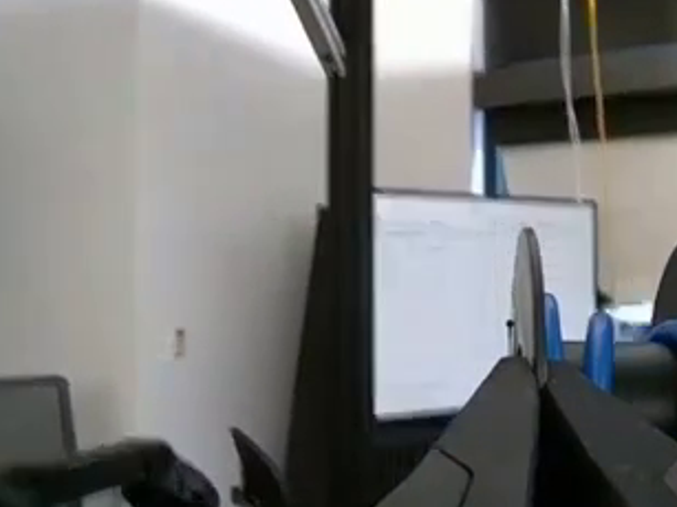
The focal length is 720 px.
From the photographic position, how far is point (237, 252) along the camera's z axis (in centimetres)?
319.2

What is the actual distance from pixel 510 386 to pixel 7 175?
11.168 ft

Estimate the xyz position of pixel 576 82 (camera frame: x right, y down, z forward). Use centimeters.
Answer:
(116.7, -84.3, 336.3)

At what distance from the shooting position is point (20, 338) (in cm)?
310.6

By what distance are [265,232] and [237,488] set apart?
1396 millimetres

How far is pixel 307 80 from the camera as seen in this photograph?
3.472m

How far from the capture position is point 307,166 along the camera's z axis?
11.372ft

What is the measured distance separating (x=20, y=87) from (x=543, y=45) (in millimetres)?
2339

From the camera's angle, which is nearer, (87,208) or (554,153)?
(87,208)

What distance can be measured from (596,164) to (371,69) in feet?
9.778

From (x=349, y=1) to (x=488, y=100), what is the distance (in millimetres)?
3081

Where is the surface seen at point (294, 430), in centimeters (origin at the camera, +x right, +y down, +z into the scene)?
(-18.7, 81.0, 332.0)

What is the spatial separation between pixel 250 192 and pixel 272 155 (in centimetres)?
21.6

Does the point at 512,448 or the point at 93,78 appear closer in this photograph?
the point at 512,448

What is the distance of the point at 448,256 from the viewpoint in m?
3.042

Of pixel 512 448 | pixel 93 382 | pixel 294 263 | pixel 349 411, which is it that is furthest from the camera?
pixel 294 263

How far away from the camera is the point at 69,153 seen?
304.0cm

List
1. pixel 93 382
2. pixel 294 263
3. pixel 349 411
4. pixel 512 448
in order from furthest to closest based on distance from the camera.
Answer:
pixel 294 263
pixel 93 382
pixel 349 411
pixel 512 448

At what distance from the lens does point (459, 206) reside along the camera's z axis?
3.073 m

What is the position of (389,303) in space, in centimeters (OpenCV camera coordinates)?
(21.7, 20.3, 293.4)

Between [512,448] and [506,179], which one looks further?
[506,179]

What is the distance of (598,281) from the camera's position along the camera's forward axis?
333.8 cm

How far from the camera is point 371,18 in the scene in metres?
0.664
